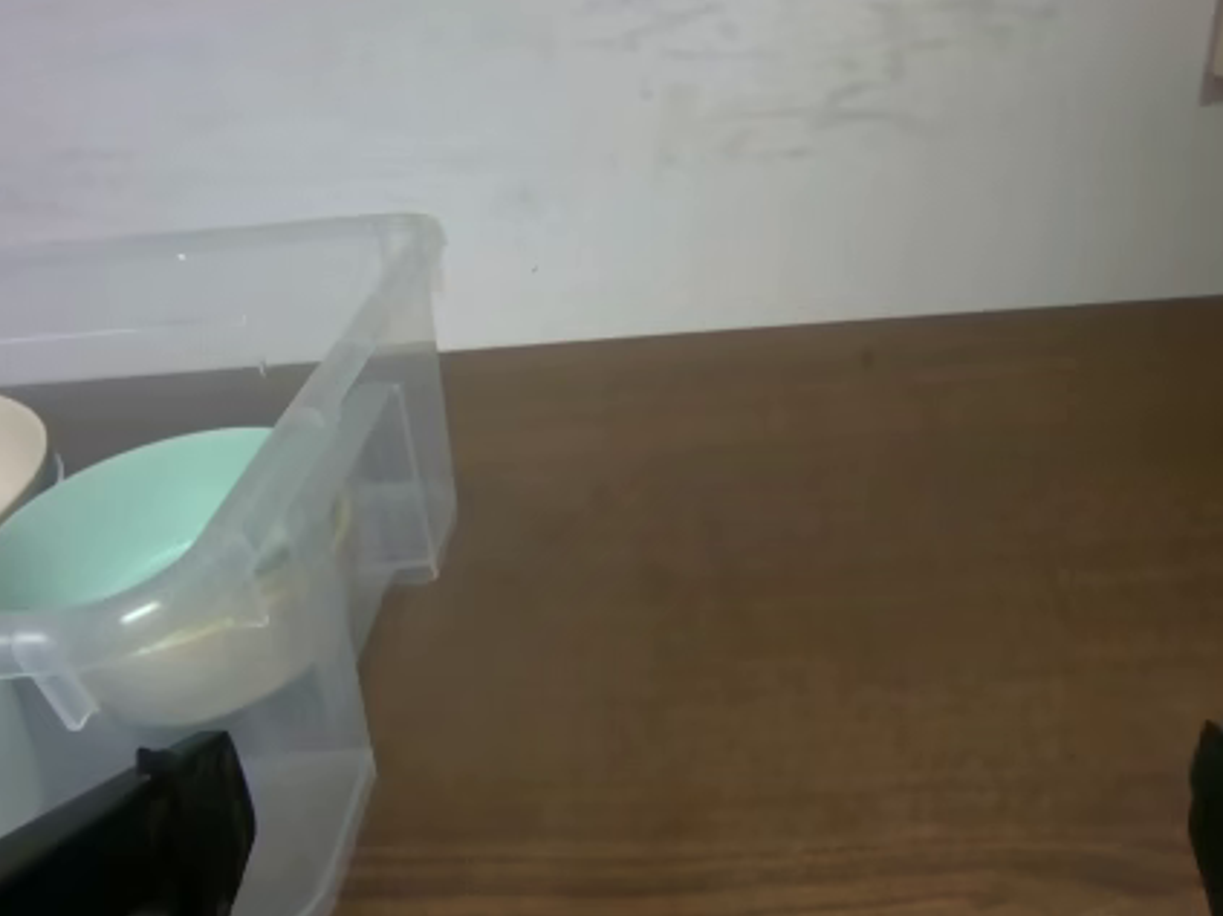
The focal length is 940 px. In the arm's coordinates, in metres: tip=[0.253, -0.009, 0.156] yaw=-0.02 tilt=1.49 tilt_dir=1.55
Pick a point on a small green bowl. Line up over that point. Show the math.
Small green bowl: at (117, 518)
Going straight down, the gripper lands: below the picture
Gap right in the picture ≈ -0.233 m
Gap up in the picture ≈ 0.232 m
Picture right, in the arm's axes = (cos(yaw), sin(yaw)) = (cos(-0.02), sin(-0.02)) = (1.000, -0.020)
Picture up, in the arm's axes = (-sin(yaw), cos(yaw)) = (0.020, 1.000)
Move = gap right * picture right + gap up * picture up = -0.233 * (1.000, -0.020) + 0.232 * (0.020, 1.000) = (-0.228, 0.237) m
Goal = tip + move = (0.253, -0.009) + (-0.228, 0.237) = (0.025, 0.228) m
Distance to move = sqrt((-0.228)^2 + 0.237^2) = 0.329 m
Lined up already (within 0.02 m)? 0.329 >= 0.02, so no
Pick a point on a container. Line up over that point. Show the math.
Container: at (169, 336)
Going straight down, the gripper lands: below the picture
Gap right in the picture ≈ -0.246 m
Gap up in the picture ≈ 0.324 m
Picture right, in the arm's axes = (cos(yaw), sin(yaw)) = (cos(-0.02), sin(-0.02)) = (1.000, -0.020)
Picture up, in the arm's axes = (-sin(yaw), cos(yaw)) = (0.020, 1.000)
Move = gap right * picture right + gap up * picture up = -0.246 * (1.000, -0.020) + 0.324 * (0.020, 1.000) = (-0.240, 0.329) m
Goal = tip + move = (0.253, -0.009) + (-0.240, 0.329) = (0.013, 0.320) m
Distance to move = sqrt((-0.240)^2 + 0.329^2) = 0.407 m
Lined up already (within 0.02 m)? 0.407 >= 0.02, so no
